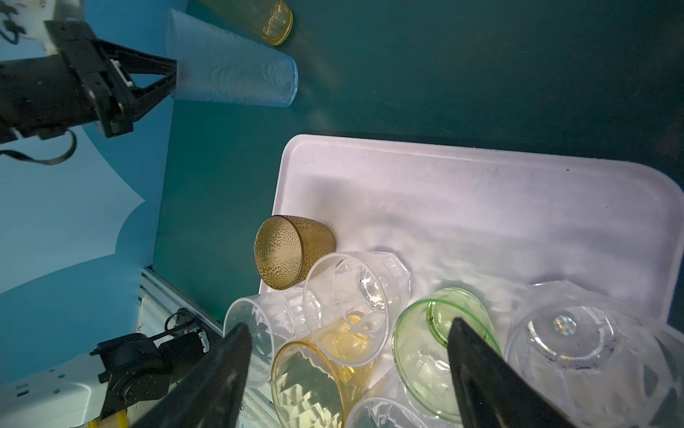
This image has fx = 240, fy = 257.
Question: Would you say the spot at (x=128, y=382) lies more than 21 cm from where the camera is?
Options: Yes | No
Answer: Yes

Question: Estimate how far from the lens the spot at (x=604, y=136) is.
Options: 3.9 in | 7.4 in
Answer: 7.4 in

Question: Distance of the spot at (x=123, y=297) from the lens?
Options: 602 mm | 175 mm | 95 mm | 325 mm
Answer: 602 mm

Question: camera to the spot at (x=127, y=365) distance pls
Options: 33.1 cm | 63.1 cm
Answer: 33.1 cm

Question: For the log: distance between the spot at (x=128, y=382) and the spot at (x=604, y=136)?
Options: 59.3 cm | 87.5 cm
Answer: 59.3 cm

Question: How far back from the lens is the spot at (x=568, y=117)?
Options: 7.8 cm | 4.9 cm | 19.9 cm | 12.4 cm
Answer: 19.9 cm

